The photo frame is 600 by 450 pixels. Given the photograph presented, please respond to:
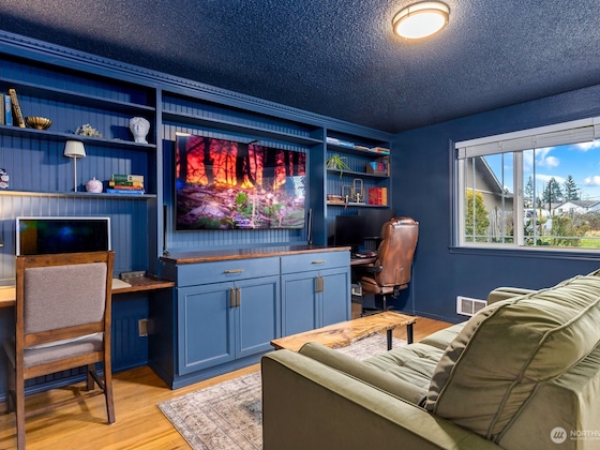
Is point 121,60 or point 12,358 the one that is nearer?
point 12,358

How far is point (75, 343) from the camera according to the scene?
1.89 metres

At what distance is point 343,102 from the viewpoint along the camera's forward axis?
11.0 feet

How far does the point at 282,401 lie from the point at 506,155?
3.60 meters

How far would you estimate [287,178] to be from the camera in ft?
11.7

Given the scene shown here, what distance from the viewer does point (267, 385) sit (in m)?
1.25

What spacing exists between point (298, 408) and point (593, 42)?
9.44 ft

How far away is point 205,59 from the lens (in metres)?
2.44

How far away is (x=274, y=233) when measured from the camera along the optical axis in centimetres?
363

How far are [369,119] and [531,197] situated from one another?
6.03 ft

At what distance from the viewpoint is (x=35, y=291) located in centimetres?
169

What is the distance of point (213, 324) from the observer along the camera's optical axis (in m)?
2.54

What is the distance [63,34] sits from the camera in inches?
82.4

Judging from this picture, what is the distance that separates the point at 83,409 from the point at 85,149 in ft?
5.76

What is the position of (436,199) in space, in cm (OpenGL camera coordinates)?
(160, 30, -414)

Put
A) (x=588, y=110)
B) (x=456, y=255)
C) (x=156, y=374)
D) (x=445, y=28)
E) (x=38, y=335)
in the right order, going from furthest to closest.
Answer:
(x=456, y=255), (x=588, y=110), (x=156, y=374), (x=445, y=28), (x=38, y=335)

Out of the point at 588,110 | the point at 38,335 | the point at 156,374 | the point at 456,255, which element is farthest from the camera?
the point at 456,255

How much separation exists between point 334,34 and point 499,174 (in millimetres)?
2562

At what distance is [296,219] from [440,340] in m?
2.01

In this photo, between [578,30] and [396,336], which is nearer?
[578,30]

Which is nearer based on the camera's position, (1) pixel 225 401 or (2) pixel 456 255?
(1) pixel 225 401

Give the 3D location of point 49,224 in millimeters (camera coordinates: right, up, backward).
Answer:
(-1672, 4, -2259)

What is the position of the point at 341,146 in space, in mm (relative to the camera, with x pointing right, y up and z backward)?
(458, 883, -3915)
